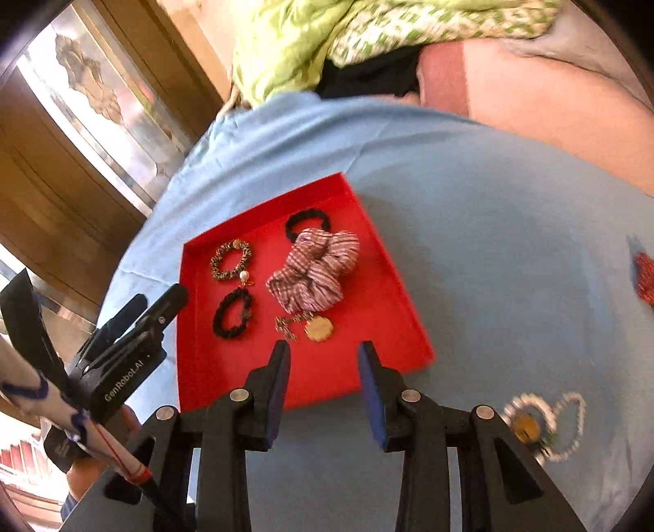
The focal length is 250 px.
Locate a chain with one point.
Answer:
(320,329)

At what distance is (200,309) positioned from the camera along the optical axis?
288mm

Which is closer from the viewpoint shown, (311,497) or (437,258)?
(311,497)

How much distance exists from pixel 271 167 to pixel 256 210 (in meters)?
0.122

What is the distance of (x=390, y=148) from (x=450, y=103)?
0.678ft

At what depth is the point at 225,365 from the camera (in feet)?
0.798

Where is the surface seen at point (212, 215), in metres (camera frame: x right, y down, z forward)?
(-0.177, -0.107, 0.367)

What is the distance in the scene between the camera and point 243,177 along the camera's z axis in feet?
1.290

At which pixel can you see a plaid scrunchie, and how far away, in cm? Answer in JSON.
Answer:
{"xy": [314, 269], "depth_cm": 22.7}

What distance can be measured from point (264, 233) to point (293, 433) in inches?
9.36

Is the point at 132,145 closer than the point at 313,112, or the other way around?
the point at 313,112

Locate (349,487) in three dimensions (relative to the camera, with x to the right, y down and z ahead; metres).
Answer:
(0.023, 0.171, 0.157)

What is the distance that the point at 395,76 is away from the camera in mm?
392

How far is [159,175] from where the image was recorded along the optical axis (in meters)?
0.761

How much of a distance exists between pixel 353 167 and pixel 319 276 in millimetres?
207

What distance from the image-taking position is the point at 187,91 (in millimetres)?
688

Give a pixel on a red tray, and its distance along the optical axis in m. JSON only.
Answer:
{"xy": [229, 368], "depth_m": 0.240}

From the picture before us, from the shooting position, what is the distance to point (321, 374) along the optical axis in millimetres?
215

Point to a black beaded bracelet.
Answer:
(218, 323)

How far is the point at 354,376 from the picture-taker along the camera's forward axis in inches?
8.10

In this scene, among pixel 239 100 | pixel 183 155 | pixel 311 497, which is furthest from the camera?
pixel 183 155
